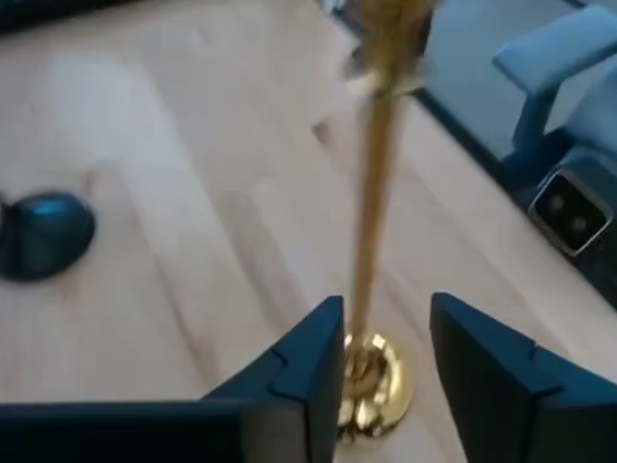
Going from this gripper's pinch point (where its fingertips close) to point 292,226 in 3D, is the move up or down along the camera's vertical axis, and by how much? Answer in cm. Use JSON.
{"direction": "up", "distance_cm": 2.3}

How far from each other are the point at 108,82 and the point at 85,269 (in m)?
0.191

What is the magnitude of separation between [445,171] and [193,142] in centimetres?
19.6

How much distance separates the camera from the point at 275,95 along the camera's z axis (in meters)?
0.360

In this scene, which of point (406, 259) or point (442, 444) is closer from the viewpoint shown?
point (442, 444)

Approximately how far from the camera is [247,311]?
0.254 m

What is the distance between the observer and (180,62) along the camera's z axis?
0.394 meters

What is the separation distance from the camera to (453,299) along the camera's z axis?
0.321 feet

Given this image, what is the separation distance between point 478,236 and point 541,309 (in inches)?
2.36

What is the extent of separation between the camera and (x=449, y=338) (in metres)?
0.088

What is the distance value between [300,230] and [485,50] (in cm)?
166.4

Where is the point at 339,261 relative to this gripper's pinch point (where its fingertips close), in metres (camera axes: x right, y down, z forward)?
(0.001, -0.001, 0.160)

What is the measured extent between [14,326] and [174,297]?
0.307 ft

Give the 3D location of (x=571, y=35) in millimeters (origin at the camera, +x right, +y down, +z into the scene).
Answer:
(395, -295, 590)

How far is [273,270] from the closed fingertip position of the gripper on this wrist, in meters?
0.166

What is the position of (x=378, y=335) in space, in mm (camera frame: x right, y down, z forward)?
(40, 59, 235)

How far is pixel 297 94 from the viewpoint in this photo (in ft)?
1.179

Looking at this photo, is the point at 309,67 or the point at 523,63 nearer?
the point at 309,67

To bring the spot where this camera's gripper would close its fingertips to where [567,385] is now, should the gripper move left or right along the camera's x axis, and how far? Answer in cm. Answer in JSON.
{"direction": "right", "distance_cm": 1.8}

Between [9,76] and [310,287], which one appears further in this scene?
[9,76]

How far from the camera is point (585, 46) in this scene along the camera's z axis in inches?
22.57

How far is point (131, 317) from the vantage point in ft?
0.849

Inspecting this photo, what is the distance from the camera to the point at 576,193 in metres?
0.229

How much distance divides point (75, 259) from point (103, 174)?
0.074 m

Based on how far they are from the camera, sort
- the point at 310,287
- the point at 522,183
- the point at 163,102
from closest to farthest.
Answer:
the point at 310,287 < the point at 522,183 < the point at 163,102

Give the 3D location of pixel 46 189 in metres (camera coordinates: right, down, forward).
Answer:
(-0.190, -0.030, 0.320)

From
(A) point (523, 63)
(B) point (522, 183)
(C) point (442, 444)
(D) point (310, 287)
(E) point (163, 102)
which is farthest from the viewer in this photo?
(A) point (523, 63)
